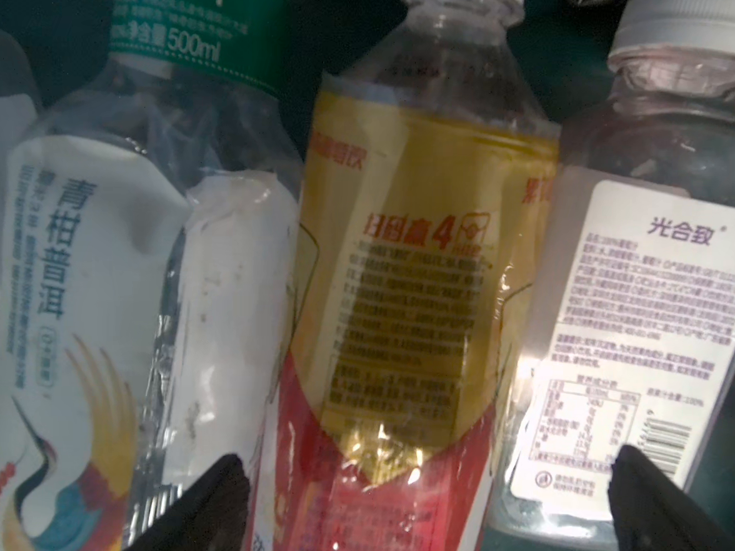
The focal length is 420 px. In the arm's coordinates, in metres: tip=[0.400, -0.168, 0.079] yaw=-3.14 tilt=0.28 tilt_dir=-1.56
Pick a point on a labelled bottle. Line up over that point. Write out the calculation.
Labelled bottle: at (434, 135)
Where the gripper would land: (421, 449)
Offset right in the image ≈ 0.003 m
Offset up in the image ≈ 0.067 m
Image right, in the arm's axes = (cos(yaw), sin(yaw)) = (cos(-3.14), sin(-3.14)) = (-1.000, -0.002)
Image up, in the arm's axes = (-sin(yaw), cos(yaw)) = (0.002, -1.000)
Move = offset right * image right + offset up * image up = 0.003 * (-1.000, -0.002) + 0.067 * (0.002, -1.000) = (-0.003, -0.067) m
Target = tip + move = (0.400, -0.168) + (-0.003, -0.067) = (0.397, -0.235) m
Length of the move = sqrt((-0.003)^2 + (-0.067)^2) = 0.067 m
Lined up before moving (within 0.02 m)? 0.067 >= 0.02, so no
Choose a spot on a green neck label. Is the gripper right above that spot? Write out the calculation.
Green neck label: at (200, 5)
Where the gripper would land: (421, 449)
Offset right in the image ≈ -0.052 m
Offset up in the image ≈ 0.095 m
Image right, in the arm's axes = (cos(yaw), sin(yaw)) = (cos(-3.14), sin(-3.14)) = (-1.000, -0.002)
Image up, in the arm's axes = (-sin(yaw), cos(yaw)) = (0.002, -1.000)
Move = offset right * image right + offset up * image up = -0.052 * (-1.000, -0.002) + 0.095 * (0.002, -1.000) = (0.052, -0.095) m
Target = tip + move = (0.400, -0.168) + (0.052, -0.095) = (0.452, -0.263) m
Length of the move = sqrt(0.052^2 + (-0.095)^2) = 0.108 m
Lined up (within 0.02 m)? 0.108 >= 0.02, so no
